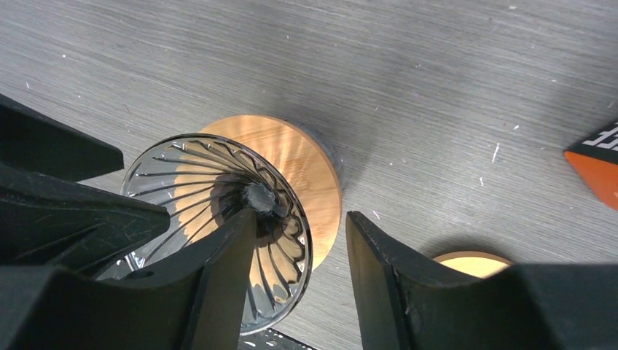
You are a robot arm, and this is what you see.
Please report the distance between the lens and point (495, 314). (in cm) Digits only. 4.0
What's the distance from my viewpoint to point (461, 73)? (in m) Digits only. 0.256
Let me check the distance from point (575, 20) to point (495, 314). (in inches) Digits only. 11.4
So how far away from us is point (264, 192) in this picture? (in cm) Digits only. 21.8
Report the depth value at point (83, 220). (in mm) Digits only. 121
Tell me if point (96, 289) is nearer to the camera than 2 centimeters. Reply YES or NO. NO
